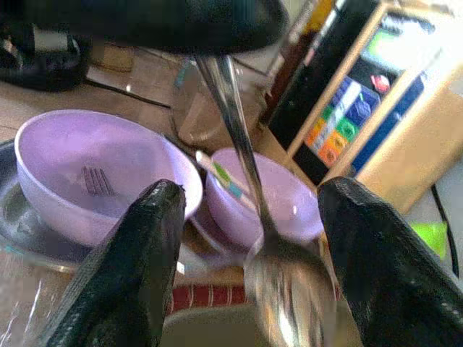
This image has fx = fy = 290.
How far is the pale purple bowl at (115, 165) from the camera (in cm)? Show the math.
Real span ≈ 13.6 cm
Edges: (24, 193), (176, 148)
Span in the image = √((176 - 24)² + (193 - 148)²) = 159 px
Distance = focal length · real span / span in the image = 290 · 13.6 / 159 = 24.8 cm
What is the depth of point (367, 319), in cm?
7.1
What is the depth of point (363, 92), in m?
0.347
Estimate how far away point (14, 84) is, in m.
0.390
